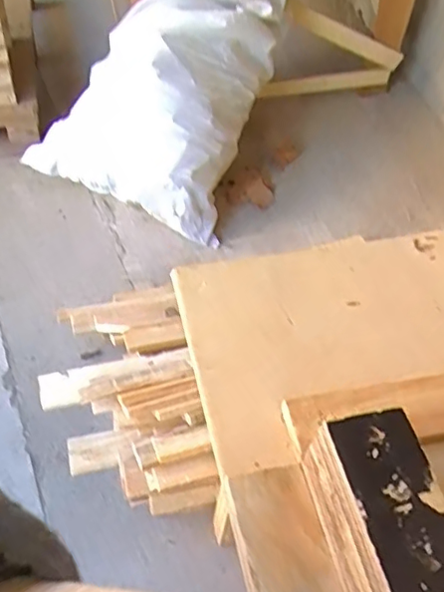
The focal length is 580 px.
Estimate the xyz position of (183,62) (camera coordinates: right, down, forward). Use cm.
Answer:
(-8.9, -54.4, 133.4)

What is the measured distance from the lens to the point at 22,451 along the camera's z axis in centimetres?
109.6

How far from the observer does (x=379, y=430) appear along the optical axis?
405 millimetres

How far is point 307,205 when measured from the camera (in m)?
1.571

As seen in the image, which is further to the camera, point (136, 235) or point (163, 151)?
point (136, 235)

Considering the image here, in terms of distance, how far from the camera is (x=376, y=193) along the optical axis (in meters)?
1.586

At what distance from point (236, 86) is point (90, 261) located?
55.8 cm

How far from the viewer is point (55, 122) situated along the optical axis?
1.487m

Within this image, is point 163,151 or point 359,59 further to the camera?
point 359,59

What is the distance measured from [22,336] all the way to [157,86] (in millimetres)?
642

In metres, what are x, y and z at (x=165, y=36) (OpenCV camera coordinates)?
(-0.131, -0.606, 1.336)

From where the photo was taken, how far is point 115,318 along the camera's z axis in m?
1.125

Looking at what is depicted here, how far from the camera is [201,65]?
4.456 ft

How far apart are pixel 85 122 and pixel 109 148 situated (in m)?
0.111

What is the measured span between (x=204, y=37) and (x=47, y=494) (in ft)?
3.488

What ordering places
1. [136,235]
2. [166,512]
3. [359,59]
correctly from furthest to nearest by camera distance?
1. [359,59]
2. [136,235]
3. [166,512]

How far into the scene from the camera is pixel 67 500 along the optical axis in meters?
1.066

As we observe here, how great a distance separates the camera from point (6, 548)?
374mm

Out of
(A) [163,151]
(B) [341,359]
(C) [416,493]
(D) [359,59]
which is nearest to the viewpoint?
(C) [416,493]

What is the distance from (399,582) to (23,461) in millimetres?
890

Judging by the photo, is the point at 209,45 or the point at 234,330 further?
the point at 209,45

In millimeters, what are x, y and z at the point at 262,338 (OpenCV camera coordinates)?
(38, 40, 558)

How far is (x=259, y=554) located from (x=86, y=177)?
3.978 feet
